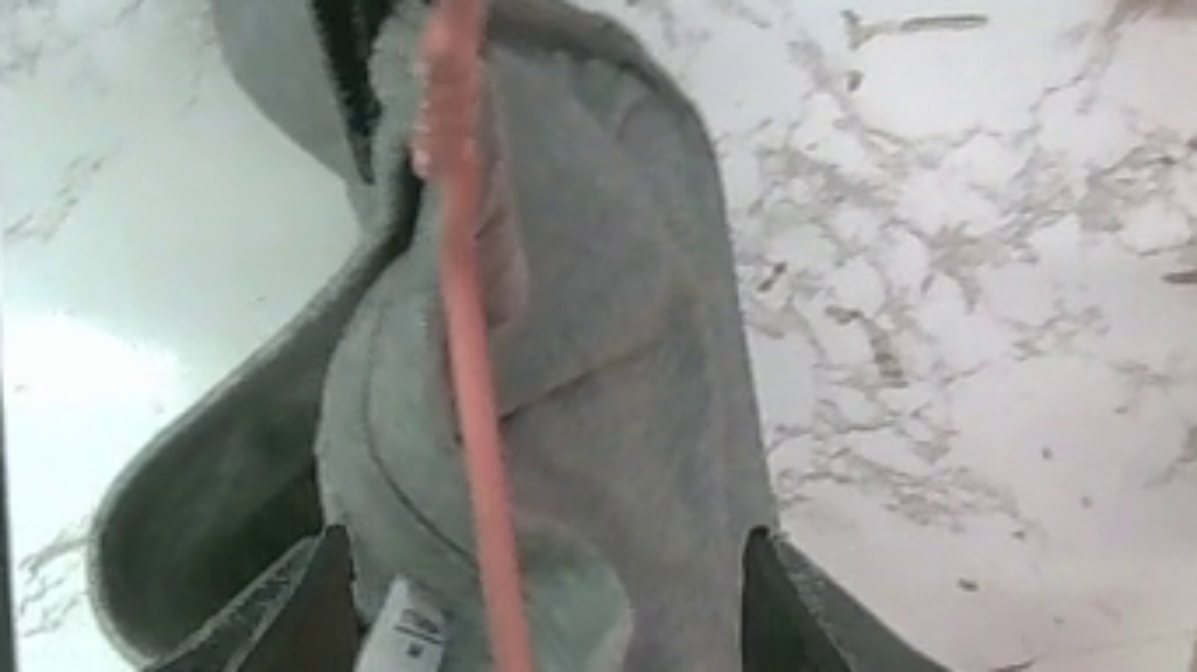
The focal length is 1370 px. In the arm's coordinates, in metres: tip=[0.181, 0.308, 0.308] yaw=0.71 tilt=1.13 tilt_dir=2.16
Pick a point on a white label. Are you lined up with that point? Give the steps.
White label: pixel (404, 656)
Going straight down, the gripper lands at: (435, 629)
Gap right in the picture: about -0.005 m
Gap up in the picture: about -0.004 m
Picture right, in the arm's axes = (cos(yaw), sin(yaw)) = (cos(0.71), sin(0.71)) = (0.758, 0.652)
Picture up, in the arm's axes = (-sin(yaw), cos(yaw)) = (-0.652, 0.758)
Move = gap right * picture right + gap up * picture up = -0.005 * (0.758, 0.652) + (-0.004) * (-0.652, 0.758) = (-0.001, -0.006) m
New position = tip + move = (0.181, 0.308) + (-0.001, -0.006) = (0.180, 0.302) m
Distance to move = sqrt((-0.001)^2 + (-0.006)^2) = 0.006 m
Lined up (within 0.02 m)? 0.006 < 0.02, so yes
